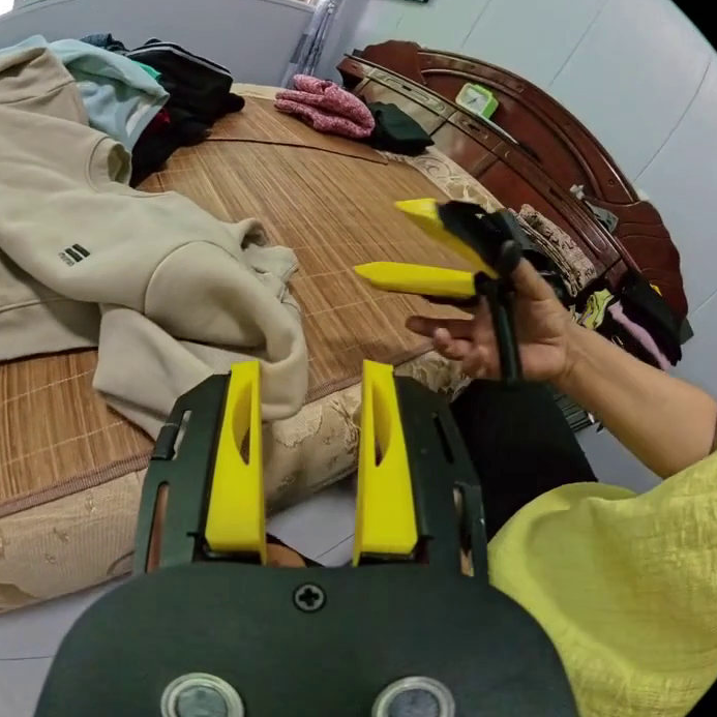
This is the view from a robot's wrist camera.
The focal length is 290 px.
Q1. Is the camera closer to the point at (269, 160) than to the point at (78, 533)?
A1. No.

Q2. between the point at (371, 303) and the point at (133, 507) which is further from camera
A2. The point at (371, 303).

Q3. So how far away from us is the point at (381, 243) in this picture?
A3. 27.4 inches.

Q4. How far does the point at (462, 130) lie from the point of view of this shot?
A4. 52.1 inches.

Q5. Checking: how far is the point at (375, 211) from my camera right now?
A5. 31.1 inches.

